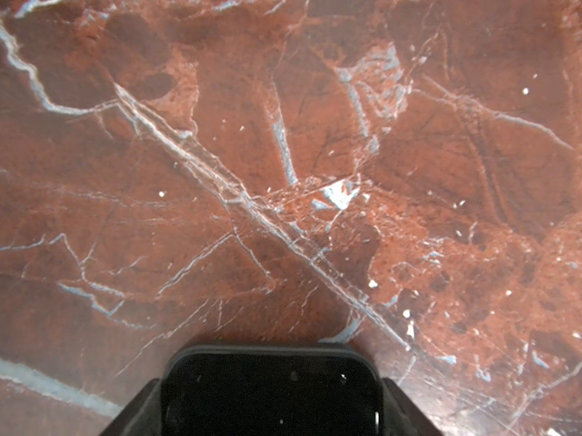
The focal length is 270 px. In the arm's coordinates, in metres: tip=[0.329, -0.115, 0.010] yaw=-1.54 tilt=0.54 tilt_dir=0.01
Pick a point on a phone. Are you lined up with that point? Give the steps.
Phone: at (272, 416)
Going straight down, the gripper lands at: (273, 393)
Error right in the picture: about 0.000 m
Error up in the picture: about -0.002 m
Picture right, in the arm's axes = (cos(yaw), sin(yaw)) = (cos(-1.54), sin(-1.54)) = (0.031, -1.000)
Picture up, in the arm's axes = (-sin(yaw), cos(yaw)) = (1.000, 0.031)
Move = error right * picture right + error up * picture up = 0.000 * (0.031, -1.000) + (-0.002) * (1.000, 0.031) = (-0.002, 0.000) m
New position = tip + move = (0.329, -0.115) + (-0.002, 0.000) = (0.327, -0.115) m
Length of the move = sqrt((-0.002)^2 + 0.000^2) = 0.002 m
Lined up (within 0.02 m)? 0.002 < 0.02, so yes
